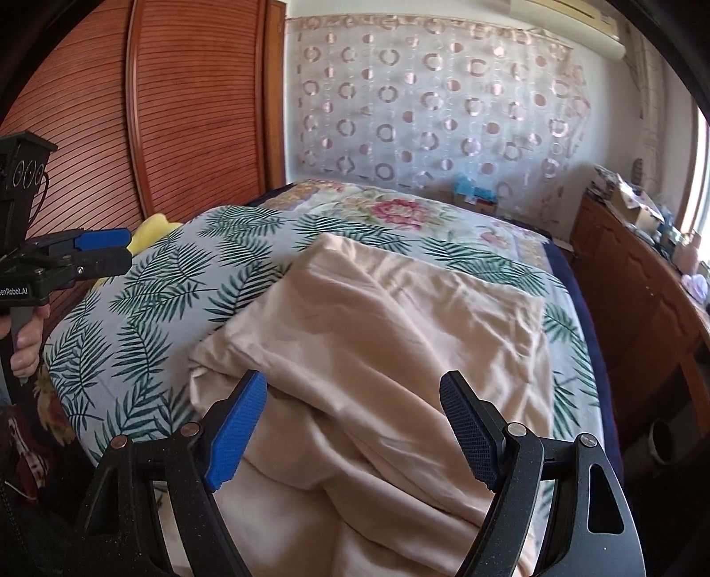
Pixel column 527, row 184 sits 61.6 inches from the camera.
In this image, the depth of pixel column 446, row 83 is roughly 53.4 inches.
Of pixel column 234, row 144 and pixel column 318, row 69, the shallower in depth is pixel column 234, row 144.
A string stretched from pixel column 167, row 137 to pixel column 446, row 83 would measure 68.1 inches.
